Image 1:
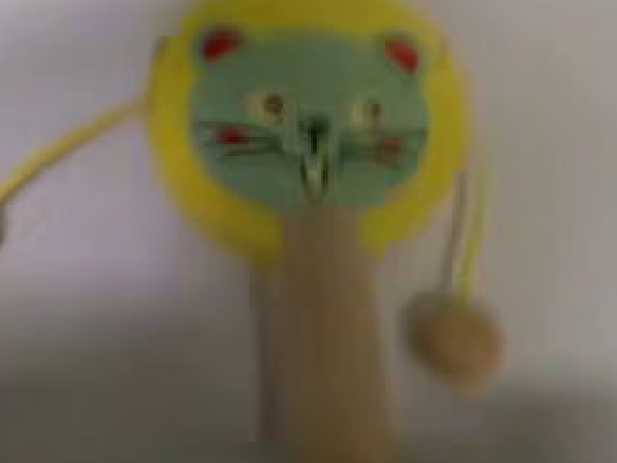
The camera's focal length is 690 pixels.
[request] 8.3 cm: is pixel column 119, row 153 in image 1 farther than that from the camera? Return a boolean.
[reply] true
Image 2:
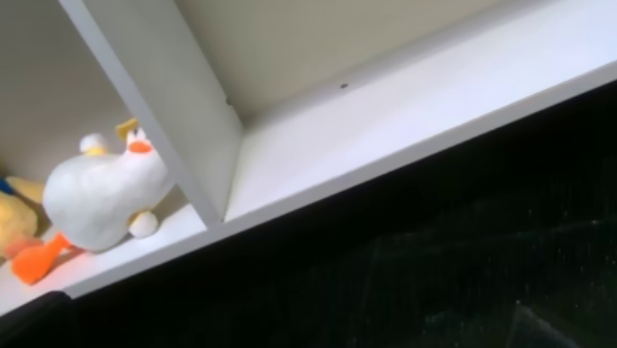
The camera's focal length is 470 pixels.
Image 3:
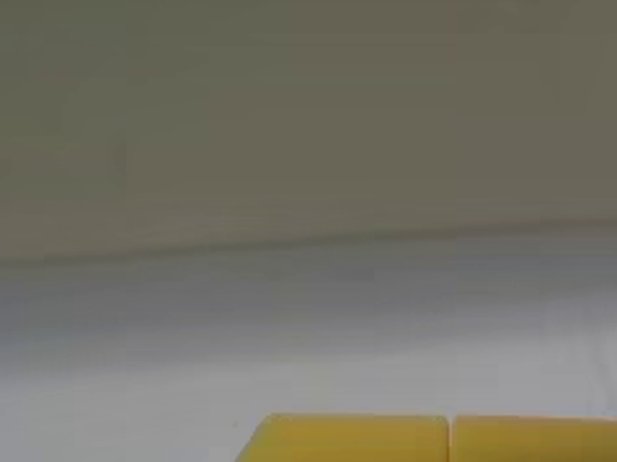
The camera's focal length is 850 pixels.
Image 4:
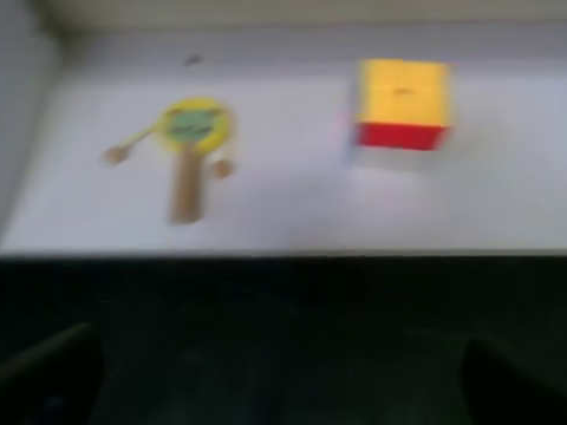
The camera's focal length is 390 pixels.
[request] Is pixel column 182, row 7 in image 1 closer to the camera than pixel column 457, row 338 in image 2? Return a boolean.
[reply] true
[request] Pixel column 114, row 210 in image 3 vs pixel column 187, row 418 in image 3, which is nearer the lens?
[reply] pixel column 187, row 418 in image 3
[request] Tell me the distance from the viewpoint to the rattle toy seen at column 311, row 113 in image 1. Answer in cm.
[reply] ~11.9 cm
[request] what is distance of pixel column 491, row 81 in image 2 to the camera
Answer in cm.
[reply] ~34.0 cm
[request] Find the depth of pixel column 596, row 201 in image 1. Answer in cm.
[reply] ~13.3 cm
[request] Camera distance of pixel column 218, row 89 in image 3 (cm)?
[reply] ~30.8 cm
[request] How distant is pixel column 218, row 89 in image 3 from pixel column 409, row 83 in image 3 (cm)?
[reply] ~6.8 cm
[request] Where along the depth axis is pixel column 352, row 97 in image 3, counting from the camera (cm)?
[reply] ~31.0 cm
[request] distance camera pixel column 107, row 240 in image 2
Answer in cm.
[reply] ~37.2 cm
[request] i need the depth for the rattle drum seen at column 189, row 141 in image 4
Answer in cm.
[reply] ~29.3 cm
